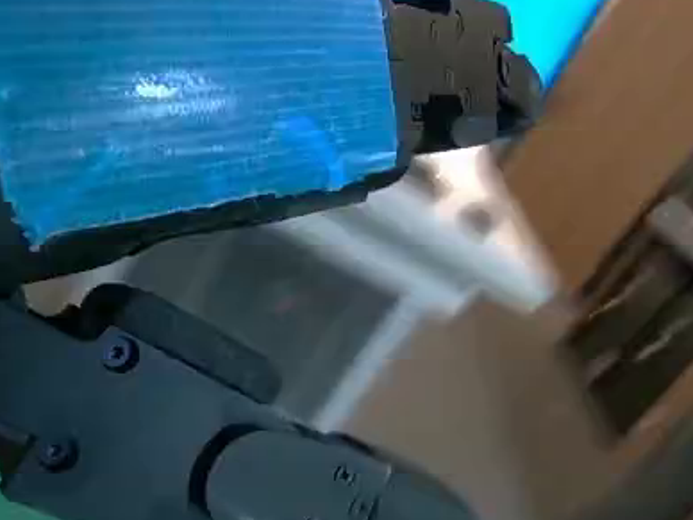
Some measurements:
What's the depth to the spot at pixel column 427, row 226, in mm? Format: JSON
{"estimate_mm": 905}
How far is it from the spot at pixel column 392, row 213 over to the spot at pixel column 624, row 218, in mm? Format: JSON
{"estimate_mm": 2433}
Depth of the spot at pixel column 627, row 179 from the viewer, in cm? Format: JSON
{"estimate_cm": 302.3}
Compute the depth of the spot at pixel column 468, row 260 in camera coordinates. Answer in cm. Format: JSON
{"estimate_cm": 91.0}
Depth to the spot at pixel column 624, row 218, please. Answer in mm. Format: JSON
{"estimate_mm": 3032}
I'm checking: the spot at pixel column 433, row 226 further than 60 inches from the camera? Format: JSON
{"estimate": false}
